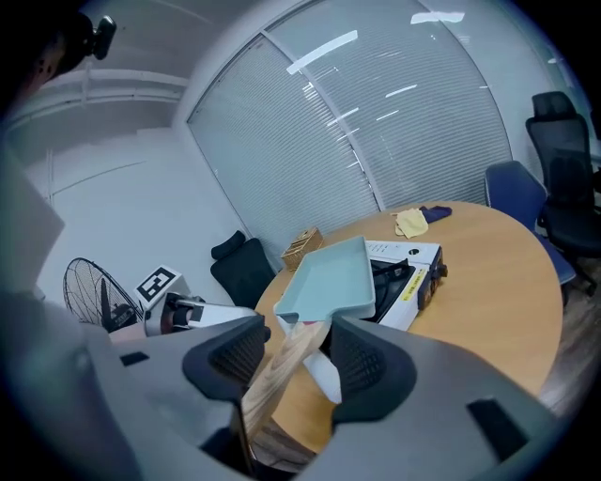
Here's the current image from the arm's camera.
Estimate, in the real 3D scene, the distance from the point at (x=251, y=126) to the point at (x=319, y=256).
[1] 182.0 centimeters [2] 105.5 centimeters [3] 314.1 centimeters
2

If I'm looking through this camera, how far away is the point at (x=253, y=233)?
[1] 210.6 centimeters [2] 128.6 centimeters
2

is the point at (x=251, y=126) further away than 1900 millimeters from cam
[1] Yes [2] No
2

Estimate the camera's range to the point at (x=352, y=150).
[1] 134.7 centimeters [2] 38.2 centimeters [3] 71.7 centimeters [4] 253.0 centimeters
3

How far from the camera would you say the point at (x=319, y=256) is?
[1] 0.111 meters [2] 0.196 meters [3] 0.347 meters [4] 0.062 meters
3

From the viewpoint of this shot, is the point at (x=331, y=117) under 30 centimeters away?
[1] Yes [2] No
2

